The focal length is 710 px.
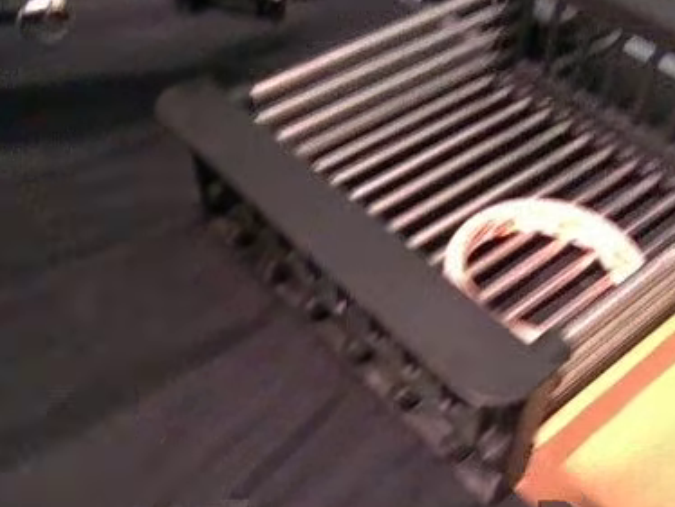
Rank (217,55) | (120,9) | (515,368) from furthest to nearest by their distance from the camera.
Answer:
(120,9) > (217,55) > (515,368)

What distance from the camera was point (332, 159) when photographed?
408mm

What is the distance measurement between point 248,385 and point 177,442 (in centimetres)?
4.0

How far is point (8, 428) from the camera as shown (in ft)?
1.009

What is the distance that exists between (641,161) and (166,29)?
356mm

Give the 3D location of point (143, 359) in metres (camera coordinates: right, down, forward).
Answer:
(-0.090, 0.050, 0.330)

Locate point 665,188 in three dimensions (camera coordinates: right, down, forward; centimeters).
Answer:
(18.2, -3.6, 38.9)

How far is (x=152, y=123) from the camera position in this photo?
18.33 inches

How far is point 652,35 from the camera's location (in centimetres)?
37.6

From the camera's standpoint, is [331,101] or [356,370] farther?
[331,101]

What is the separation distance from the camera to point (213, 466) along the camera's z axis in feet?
0.946

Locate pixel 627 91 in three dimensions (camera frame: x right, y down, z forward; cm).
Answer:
(16.9, -9.4, 41.4)

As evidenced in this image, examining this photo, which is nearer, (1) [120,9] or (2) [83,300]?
(2) [83,300]

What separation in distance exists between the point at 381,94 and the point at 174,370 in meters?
0.193

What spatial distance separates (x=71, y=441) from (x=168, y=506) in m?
0.056

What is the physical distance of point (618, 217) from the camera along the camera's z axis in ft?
1.245

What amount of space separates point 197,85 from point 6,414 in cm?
17.0

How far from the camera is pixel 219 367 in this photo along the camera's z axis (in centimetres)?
32.4

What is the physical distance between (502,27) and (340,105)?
0.127 m

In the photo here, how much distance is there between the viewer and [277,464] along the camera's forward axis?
0.943ft

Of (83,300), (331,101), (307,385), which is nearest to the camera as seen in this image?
(307,385)

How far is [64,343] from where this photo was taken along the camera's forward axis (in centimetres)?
34.0

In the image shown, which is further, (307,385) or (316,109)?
(316,109)
